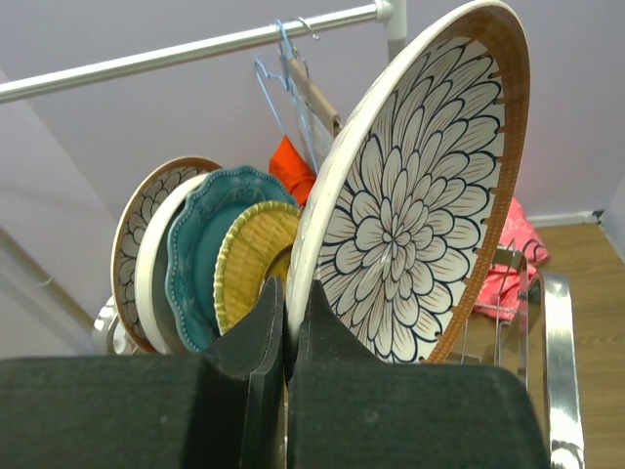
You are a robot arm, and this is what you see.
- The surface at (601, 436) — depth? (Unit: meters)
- 0.595 meters
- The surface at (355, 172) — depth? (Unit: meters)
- 0.159 meters
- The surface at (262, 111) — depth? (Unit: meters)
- 0.743 meters
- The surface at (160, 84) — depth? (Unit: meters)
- 0.703 meters
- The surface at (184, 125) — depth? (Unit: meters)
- 0.765 meters
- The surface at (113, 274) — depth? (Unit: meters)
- 0.301 meters
